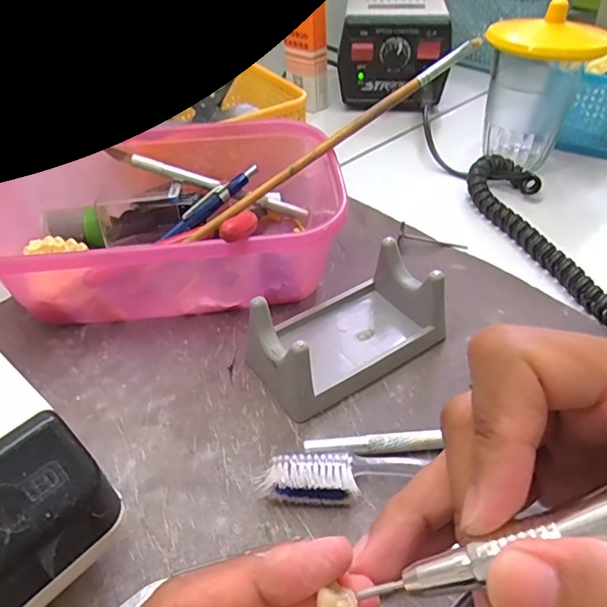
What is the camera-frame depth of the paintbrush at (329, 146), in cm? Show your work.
Opposite edges: (185, 242), (482, 38)
Real span across the line of sight ~ 20.5 cm
Span in the image = sqrt((482 - 185)**2 + (242 - 38)**2) = 360 px
Focal length ~ 520 px
Distance from the camera = focal length * real span / span in the image = 520 * 20.5 / 360 = 29.6 cm
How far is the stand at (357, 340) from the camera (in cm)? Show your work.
Opposite edges: (257, 375), (440, 271)
Real span across the line of sight ~ 10.8 cm
Span in the image = sqrt((440 - 257)**2 + (375 - 271)**2) = 210 px
Distance from the camera = focal length * real span / span in the image = 520 * 10.8 / 210 = 26.7 cm
